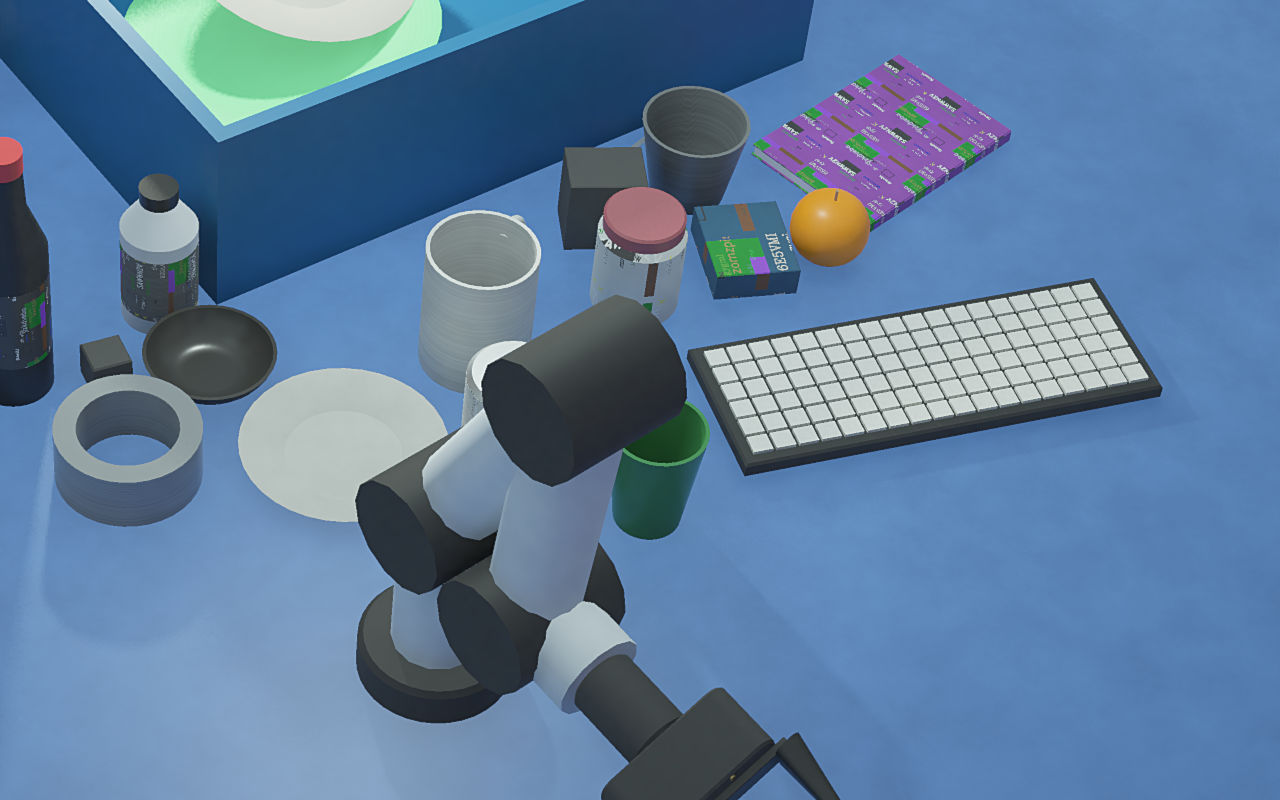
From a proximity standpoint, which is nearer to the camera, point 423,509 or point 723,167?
point 423,509

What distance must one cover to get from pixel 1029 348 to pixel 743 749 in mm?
612

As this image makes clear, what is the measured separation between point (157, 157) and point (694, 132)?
456mm

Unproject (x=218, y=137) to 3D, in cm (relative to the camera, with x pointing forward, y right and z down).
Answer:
(230.2, -31.6, -19.7)

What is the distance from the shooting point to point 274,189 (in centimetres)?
237.3

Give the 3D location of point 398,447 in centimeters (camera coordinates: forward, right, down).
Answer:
(232.8, -18.3, 3.6)

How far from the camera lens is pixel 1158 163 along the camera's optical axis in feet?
8.72

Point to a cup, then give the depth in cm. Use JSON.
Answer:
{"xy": [659, 475], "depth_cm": 223.0}

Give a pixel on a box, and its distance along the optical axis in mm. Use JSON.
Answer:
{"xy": [594, 188], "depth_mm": 2459}

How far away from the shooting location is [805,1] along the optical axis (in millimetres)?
2651

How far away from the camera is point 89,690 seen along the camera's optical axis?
214.3 centimetres

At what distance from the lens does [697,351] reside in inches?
95.25

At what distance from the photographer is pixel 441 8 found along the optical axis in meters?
2.70

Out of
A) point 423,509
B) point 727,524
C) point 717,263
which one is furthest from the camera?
point 717,263

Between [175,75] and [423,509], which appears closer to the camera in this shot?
[423,509]

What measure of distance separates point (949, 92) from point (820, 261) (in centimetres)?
26.8

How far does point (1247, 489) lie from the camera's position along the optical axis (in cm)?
239.7

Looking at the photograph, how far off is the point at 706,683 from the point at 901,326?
1.309 ft

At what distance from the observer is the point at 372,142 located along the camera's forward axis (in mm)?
2410
